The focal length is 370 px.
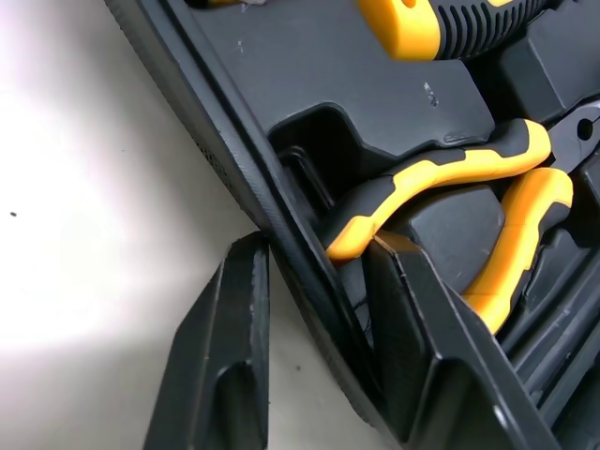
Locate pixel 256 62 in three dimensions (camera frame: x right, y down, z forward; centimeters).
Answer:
(-1.0, -3.6, 8.2)

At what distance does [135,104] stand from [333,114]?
5.3cm

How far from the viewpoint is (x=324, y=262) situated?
7.9 centimetres

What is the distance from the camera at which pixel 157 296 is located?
8.9cm

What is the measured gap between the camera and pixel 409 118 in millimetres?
99

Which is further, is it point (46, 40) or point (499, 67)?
point (499, 67)

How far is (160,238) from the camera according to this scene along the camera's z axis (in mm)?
92

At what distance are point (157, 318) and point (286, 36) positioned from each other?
2.91 inches

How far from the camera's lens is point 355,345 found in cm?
8.0

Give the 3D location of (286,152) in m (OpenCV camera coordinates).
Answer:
(-0.004, -0.019, 0.099)

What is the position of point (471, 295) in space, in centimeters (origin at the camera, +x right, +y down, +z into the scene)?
(4.7, 2.0, 10.1)

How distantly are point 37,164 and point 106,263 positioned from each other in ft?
0.097

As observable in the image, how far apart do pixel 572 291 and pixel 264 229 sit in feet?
0.339

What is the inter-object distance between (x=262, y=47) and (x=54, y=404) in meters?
0.091

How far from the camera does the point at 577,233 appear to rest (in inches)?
5.01

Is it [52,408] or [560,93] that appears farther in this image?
[560,93]

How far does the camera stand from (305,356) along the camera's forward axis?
9.5cm

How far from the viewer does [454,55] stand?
0.376ft

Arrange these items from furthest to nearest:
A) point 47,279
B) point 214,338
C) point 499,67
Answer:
point 499,67 > point 47,279 > point 214,338

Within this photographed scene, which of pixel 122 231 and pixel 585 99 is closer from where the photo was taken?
pixel 122 231

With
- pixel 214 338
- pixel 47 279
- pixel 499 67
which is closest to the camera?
pixel 214 338

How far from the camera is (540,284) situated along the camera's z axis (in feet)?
0.379

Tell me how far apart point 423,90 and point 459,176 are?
0.027 meters
